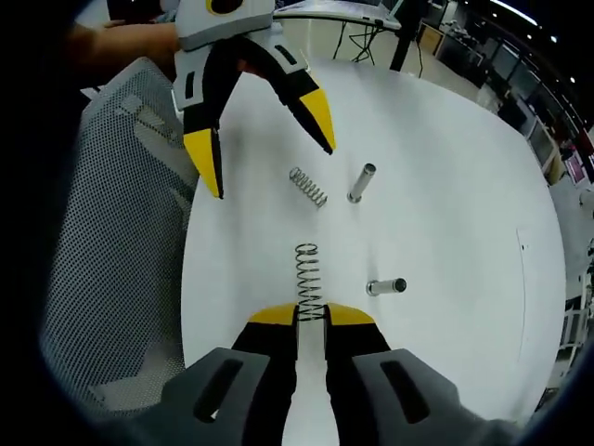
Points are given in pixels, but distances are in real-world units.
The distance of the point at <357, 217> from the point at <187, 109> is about 20 cm.
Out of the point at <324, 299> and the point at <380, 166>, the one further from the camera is the point at <380, 166>.
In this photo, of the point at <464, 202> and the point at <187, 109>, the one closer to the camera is the point at <187, 109>.
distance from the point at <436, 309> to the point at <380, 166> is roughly 20 cm
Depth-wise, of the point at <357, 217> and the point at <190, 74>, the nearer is the point at <190, 74>.
